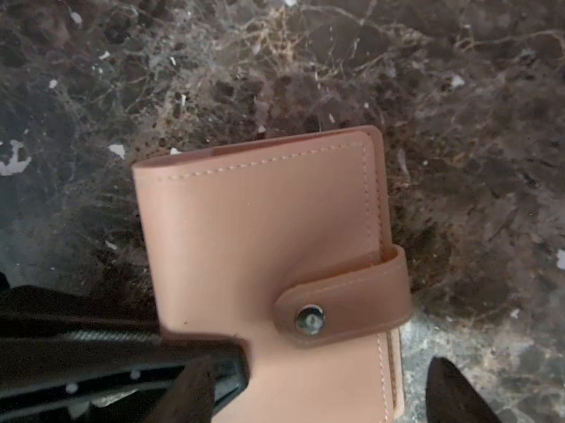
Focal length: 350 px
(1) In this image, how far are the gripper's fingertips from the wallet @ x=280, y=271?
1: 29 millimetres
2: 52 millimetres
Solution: 1
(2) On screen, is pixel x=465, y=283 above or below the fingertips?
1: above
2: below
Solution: 1
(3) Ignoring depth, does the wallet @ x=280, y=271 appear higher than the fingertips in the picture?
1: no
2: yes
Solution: 2
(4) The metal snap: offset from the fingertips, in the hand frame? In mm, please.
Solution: 0 millimetres left, 6 millimetres up and 15 millimetres forward
